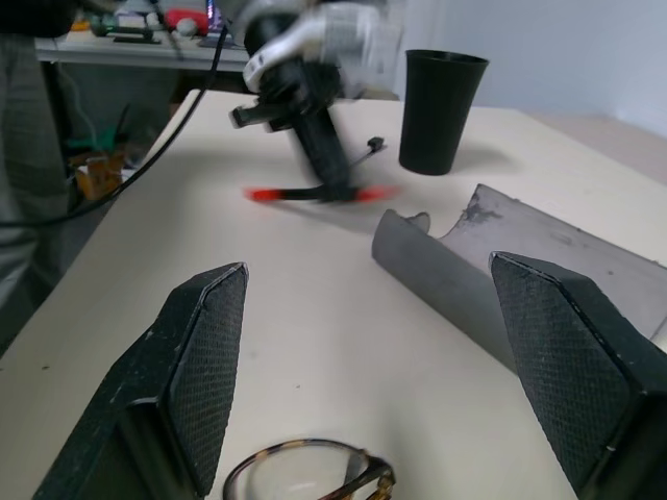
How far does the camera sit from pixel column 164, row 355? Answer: 6.3 centimetres, roughly.
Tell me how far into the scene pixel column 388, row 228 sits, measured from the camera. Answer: I'd estimate 27.1 centimetres.
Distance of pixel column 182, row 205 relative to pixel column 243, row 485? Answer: Roughly 24.0 centimetres in a straight line.
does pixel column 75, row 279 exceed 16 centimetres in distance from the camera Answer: Yes.
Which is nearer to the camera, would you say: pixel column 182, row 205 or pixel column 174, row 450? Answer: Pixel column 174, row 450, it seems.
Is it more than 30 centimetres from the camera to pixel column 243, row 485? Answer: No.
